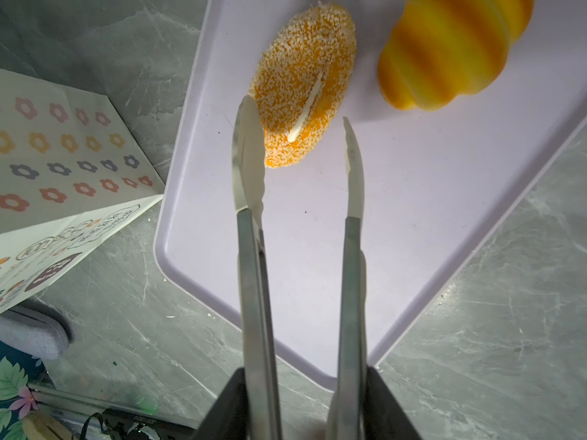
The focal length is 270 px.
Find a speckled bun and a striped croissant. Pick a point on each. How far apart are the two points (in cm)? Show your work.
Speckled bun: pixel (301, 94), depth ≈ 17.7 cm
Striped croissant: pixel (449, 53), depth ≈ 14.6 cm
Gap in the image plane ≈ 8.1 cm
Depth gap = 17.7 − 14.6 = 3.1 cm
Total distance = √(gap in the image plane² + depth gap²) = √(8.1² + 3.1²) = 8.7 cm
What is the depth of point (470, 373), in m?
0.249
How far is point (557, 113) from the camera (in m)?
0.173
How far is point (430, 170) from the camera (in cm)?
20.6
